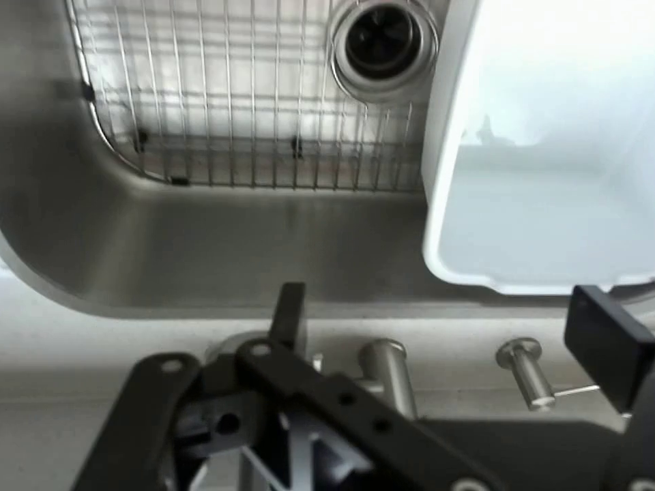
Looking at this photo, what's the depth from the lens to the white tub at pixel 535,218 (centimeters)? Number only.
59.8
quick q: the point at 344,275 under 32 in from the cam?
Yes
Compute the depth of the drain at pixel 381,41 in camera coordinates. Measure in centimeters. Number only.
57.9
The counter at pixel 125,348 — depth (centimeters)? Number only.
50.9
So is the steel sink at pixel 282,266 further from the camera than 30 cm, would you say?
Yes
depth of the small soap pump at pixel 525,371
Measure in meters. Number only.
0.539
